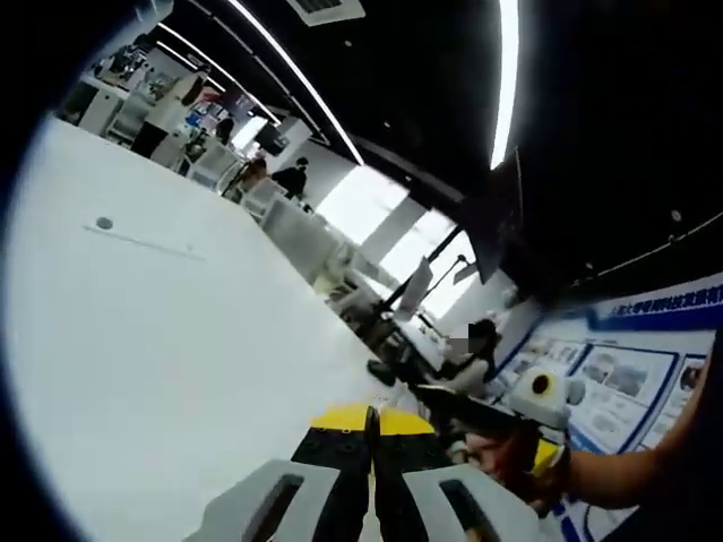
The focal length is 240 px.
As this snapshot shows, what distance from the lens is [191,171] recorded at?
1.787m

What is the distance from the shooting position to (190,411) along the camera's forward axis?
164mm

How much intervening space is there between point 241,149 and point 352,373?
6.695 meters

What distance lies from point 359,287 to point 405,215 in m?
3.281

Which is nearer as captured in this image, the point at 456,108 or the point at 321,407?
the point at 321,407

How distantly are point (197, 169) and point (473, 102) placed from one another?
9.584 ft

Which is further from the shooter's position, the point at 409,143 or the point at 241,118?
the point at 409,143

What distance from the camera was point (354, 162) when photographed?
5.636 m

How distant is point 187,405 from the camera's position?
0.166 m

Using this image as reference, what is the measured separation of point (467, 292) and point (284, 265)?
4.103 metres

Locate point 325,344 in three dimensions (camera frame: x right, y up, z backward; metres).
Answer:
(-0.086, -0.171, -0.540)

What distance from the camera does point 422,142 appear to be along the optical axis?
3393mm

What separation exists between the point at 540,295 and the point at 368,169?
4.758 meters

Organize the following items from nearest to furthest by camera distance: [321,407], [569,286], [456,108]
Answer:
1. [321,407]
2. [456,108]
3. [569,286]

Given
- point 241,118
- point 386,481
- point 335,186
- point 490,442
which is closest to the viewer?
point 386,481

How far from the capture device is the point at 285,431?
0.777 ft

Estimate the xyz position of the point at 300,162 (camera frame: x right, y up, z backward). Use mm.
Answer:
(-930, 1653, -3284)

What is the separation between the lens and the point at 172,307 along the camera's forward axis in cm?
25.9

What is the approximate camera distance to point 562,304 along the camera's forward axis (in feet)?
9.703

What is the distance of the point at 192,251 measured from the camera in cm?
41.4

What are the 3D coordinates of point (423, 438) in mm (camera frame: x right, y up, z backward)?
(21, -58, -67)

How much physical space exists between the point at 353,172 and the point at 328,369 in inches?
228.47

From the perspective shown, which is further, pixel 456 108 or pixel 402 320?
pixel 456 108
